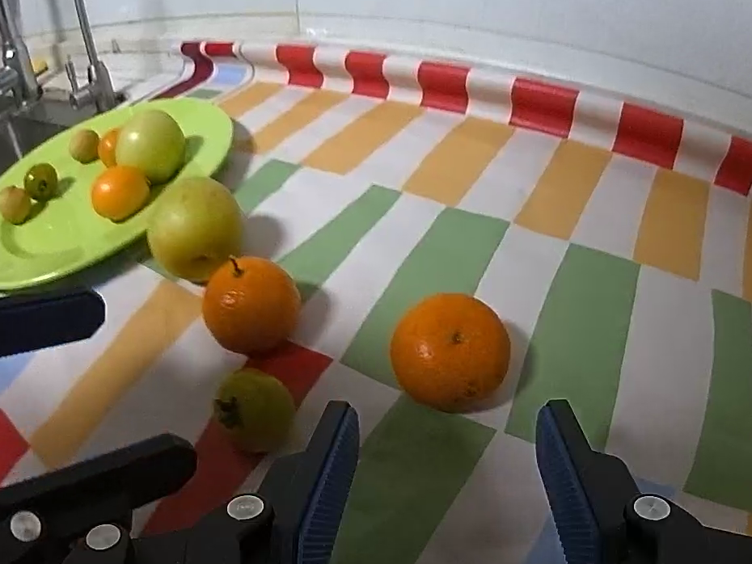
To get the orange located at [450, 348] sliding away from the yellow-green fruit located at [253, 406], which side of it do I hit, left or right, camera view?

left

Which way should the gripper drift, right or left, to bump into the green plate located at [65, 238]?

left

Suppose the green plate located at [65, 238] and a cup placed at the exact middle of the image trade positions. Which way does the cup travel, right or left?

left

Turning the photo upside down by flipping it top to bottom, on which side would the yellow-green fruit located at [253, 406] appear, left or right?

left

